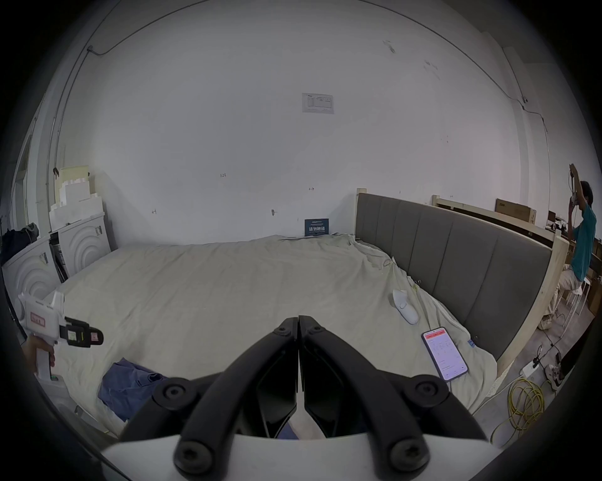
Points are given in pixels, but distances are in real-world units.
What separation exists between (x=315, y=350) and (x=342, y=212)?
4.214 ft

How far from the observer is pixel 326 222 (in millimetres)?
1302

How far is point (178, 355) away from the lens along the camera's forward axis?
0.326 meters

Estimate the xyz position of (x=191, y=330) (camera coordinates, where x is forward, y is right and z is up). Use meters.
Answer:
(0.415, -0.323, -0.262)

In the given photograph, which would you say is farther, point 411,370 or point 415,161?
point 415,161

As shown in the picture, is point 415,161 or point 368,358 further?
point 415,161

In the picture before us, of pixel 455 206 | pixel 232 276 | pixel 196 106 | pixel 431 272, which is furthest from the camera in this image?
pixel 455 206

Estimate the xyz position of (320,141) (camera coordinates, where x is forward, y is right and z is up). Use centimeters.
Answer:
(111.2, 13.1, 69.1)

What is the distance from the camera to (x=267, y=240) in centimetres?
118.1

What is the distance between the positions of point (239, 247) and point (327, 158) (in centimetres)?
84.5

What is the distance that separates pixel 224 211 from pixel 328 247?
0.769 m

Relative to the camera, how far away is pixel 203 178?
109.1 cm

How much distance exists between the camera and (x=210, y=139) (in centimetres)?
101.0

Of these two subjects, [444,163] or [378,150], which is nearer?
[378,150]

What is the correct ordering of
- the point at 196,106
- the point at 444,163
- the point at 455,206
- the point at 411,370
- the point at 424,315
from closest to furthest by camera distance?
the point at 411,370, the point at 424,315, the point at 196,106, the point at 455,206, the point at 444,163

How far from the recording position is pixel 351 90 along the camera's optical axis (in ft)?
3.246

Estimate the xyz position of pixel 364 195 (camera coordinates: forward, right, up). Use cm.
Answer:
(107.0, 40.3, 29.3)

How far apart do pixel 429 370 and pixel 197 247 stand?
4.289 feet

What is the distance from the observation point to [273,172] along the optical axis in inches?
45.10

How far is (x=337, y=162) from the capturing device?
3.841 ft

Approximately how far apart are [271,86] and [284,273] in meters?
1.249

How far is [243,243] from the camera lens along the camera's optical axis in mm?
1140

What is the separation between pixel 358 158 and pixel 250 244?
975mm
